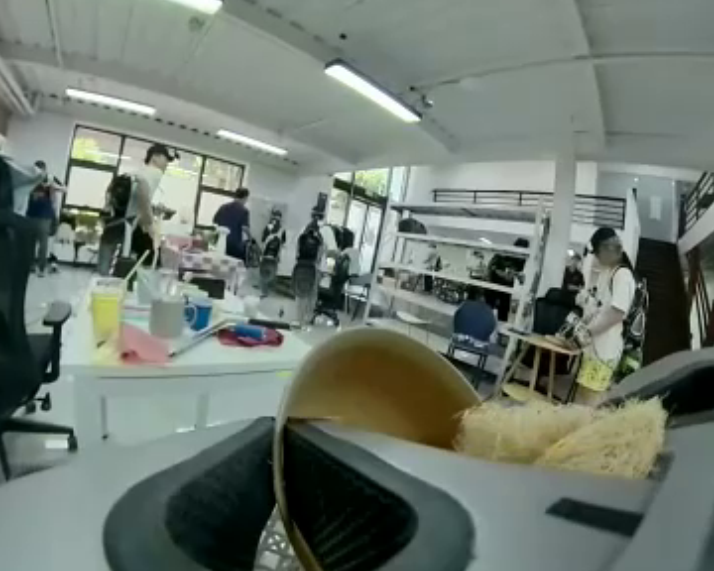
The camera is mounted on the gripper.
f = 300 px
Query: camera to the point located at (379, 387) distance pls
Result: about 0.5 ft
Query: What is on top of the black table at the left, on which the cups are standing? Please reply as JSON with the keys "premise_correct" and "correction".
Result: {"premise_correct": false, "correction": "The table on which the cups are standing is white, not black."}
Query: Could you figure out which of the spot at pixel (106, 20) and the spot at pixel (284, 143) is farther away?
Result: the spot at pixel (284, 143)
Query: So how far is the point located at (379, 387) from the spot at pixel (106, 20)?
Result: about 11.7 ft
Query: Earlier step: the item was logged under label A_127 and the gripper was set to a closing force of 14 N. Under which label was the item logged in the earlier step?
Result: A_127
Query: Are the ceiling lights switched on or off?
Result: Switched on
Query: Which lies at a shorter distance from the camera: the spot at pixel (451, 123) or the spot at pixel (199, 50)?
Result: the spot at pixel (199, 50)
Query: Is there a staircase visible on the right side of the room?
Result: Yes, there is
